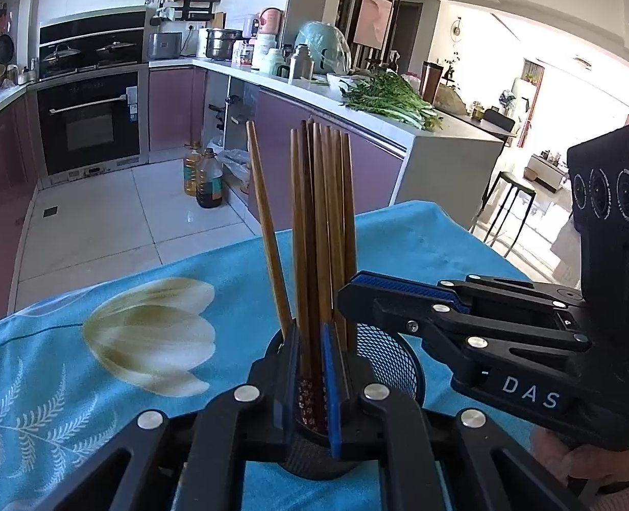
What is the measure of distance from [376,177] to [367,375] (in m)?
0.743

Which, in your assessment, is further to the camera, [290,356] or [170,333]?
[170,333]

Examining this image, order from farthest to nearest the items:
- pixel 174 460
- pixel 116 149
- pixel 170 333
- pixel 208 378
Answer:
pixel 116 149 > pixel 170 333 > pixel 208 378 > pixel 174 460

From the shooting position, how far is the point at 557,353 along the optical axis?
0.250ft

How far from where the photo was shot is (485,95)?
419.4 cm

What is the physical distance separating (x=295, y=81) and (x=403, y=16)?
3686 mm

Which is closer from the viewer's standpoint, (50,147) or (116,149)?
(50,147)

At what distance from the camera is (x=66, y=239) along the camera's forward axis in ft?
4.136

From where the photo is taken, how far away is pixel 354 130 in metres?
0.795

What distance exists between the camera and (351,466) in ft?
0.582

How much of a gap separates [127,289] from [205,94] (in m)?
1.890

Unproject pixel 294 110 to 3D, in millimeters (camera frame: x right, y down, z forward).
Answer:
(-67, -500, 1007)

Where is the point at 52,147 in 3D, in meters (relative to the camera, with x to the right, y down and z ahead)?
(-1.732, -0.709, 1.447)

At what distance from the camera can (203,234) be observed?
150.8 cm

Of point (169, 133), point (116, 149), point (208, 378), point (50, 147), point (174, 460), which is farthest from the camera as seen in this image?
point (169, 133)

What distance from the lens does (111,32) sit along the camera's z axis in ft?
4.740

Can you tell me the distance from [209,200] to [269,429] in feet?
5.742

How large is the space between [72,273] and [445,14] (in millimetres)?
5115

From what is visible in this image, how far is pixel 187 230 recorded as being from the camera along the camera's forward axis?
1505 millimetres

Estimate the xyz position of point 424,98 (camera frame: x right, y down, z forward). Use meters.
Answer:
(0.408, -0.581, 1.014)

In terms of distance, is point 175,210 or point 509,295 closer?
point 509,295

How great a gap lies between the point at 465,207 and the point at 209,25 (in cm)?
241.2

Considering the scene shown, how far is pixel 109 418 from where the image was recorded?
0.568 ft
